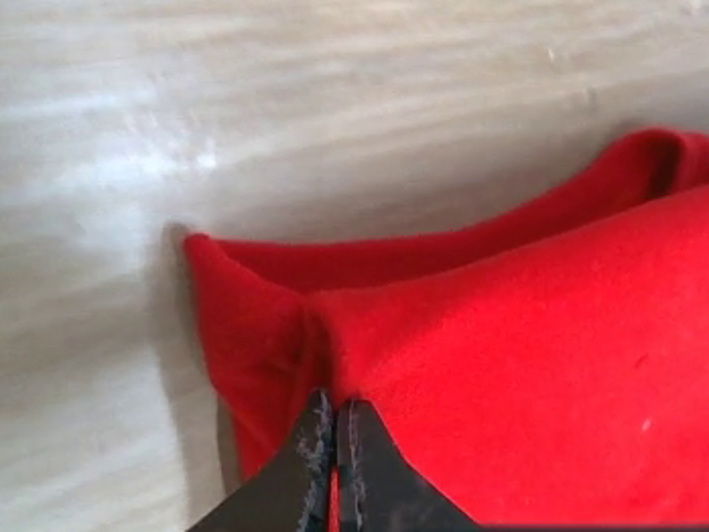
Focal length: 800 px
Input: distance camera the surface at 498,112
1) 21cm
2) 41cm
Output: 1)
Input: Where along the depth axis is the surface at 265,59, counting from the camera?
1) 5cm
2) 16cm
3) 9cm
Output: 2)
Input: Looking at this photo, what's the depth of the surface at 624,3?
1) 23cm
2) 13cm
Output: 1)
